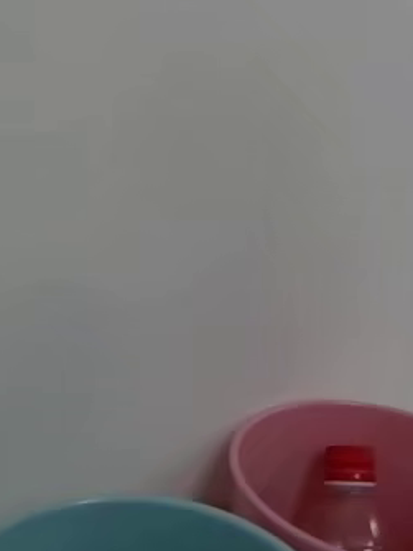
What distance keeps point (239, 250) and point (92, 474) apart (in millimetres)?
138

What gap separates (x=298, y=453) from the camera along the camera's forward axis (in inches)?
16.39

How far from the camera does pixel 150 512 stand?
0.302 metres

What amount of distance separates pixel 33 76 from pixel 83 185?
0.049 meters

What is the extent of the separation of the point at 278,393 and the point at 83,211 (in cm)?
18.9

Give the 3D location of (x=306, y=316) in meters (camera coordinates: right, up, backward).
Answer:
(0.063, -0.026, -0.406)

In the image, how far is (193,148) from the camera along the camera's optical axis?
0.314m

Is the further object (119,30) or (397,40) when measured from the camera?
(397,40)

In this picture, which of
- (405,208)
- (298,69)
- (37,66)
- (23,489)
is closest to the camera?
(37,66)

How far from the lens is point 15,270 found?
0.882 feet

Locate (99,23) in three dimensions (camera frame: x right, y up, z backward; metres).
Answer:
(-0.044, 0.104, -0.267)

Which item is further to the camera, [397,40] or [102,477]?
[397,40]

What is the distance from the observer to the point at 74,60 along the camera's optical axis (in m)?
0.263

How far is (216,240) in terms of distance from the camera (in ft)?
1.111

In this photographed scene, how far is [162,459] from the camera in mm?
352

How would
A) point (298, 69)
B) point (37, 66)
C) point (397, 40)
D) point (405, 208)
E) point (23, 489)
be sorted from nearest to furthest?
point (37, 66), point (23, 489), point (298, 69), point (397, 40), point (405, 208)

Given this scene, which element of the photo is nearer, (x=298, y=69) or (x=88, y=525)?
(x=88, y=525)

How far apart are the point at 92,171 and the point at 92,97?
1.23 inches

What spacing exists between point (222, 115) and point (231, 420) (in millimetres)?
176

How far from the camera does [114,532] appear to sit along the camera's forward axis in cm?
30.0

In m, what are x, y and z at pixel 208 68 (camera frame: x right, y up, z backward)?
(0.001, 0.099, -0.308)

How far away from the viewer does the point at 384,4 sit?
0.382 m

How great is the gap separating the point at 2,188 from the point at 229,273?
13.7 centimetres
